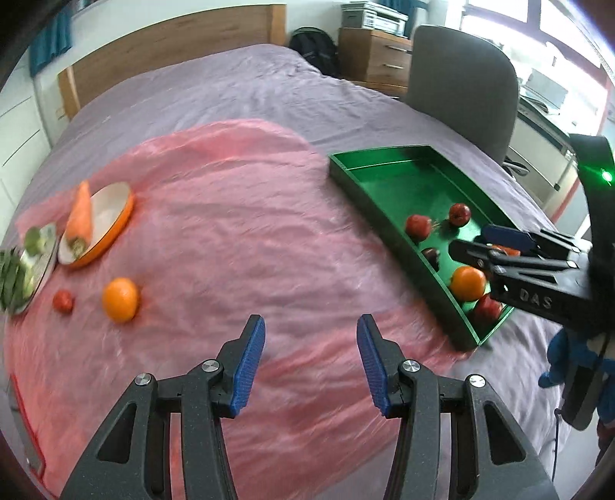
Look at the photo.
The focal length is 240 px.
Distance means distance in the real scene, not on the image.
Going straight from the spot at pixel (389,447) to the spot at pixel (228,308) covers 176 millimeters.
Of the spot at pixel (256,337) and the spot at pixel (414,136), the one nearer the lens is the spot at pixel (256,337).
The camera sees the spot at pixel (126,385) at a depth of 146 millimeters.
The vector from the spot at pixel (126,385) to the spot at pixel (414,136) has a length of 638 millimeters.
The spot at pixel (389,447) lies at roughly 130 millimeters from the camera.
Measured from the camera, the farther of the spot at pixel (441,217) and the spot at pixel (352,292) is the spot at pixel (441,217).
